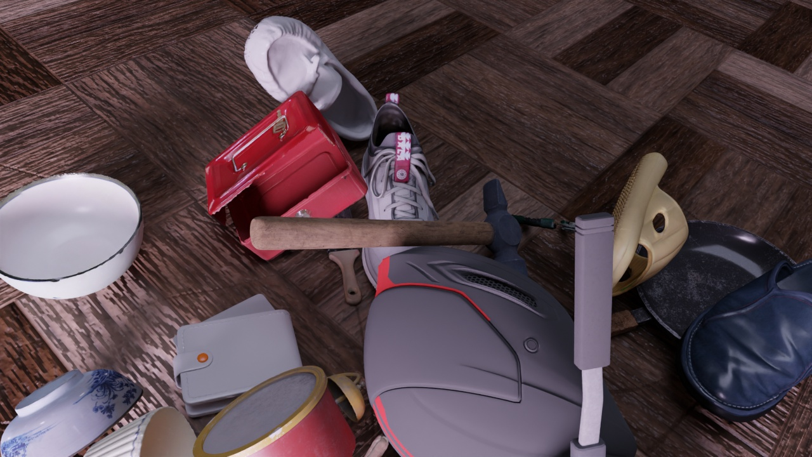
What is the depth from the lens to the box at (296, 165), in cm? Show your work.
Edge pixels: (221, 223), (336, 132)
Physical span across the view ≈ 17.0 cm
Apparent span = √((336 − 221)² + (223 − 132)²) = 147 px
Focal length ≈ 580 px
Depth = focal length × physical span / apparent span = 580 × 17.0 / 147 = 67.1 cm
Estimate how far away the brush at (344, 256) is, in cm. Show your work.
Edge pixels: (336, 215), (355, 305)
Physical span across the view ≈ 11.0 cm
Apparent span = √((355 − 336)² + (305 − 215)²) = 92 px
Depth = focal length × physical span / apparent span = 580 × 11.0 / 92 = 69.3 cm
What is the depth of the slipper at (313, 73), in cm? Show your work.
Edge pixels: (255, 26), (367, 138)
Physical span across the view ≈ 20.4 cm
Apparent span = √((367 − 255)² + (138 − 26)²) = 158 px
Depth = focal length × physical span / apparent span = 580 × 20.4 / 158 = 74.9 cm
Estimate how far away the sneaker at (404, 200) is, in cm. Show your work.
Edge pixels: (377, 112), (376, 287)
Physical span across the view ≈ 20.7 cm
Apparent span = √((377 − 376)² + (287 − 112)²) = 175 px
Depth = focal length × physical span / apparent span = 580 × 20.7 / 175 = 68.6 cm
